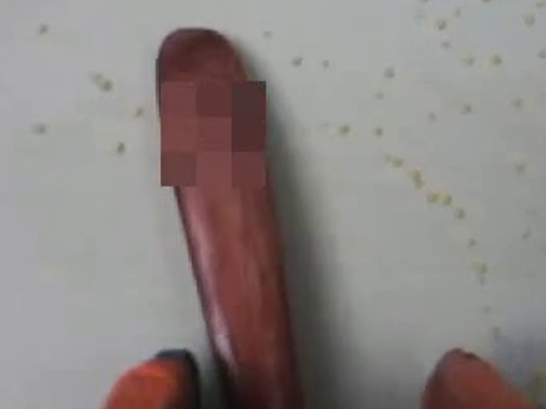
depth of pixel (351, 377)
Report lengths in m. Reply in plain English. Somewhere near 0.130 metres.
Checking: how far is pixel (149, 404) from my camera right now (m)? Reply in plain English. 0.098 metres or so.
What's the camera's distance to pixel (92, 171) (m)? Reply in plain English. About 0.131 metres.
